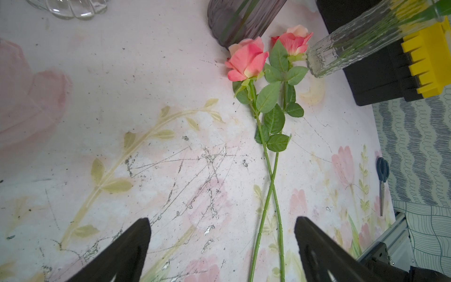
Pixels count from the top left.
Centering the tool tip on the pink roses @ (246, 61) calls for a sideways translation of 36 mm right.
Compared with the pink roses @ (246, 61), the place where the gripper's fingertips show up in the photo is lower.
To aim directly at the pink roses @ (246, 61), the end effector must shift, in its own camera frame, up.
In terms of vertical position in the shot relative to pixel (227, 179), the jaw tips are further down.
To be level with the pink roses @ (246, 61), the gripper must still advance 201 mm.
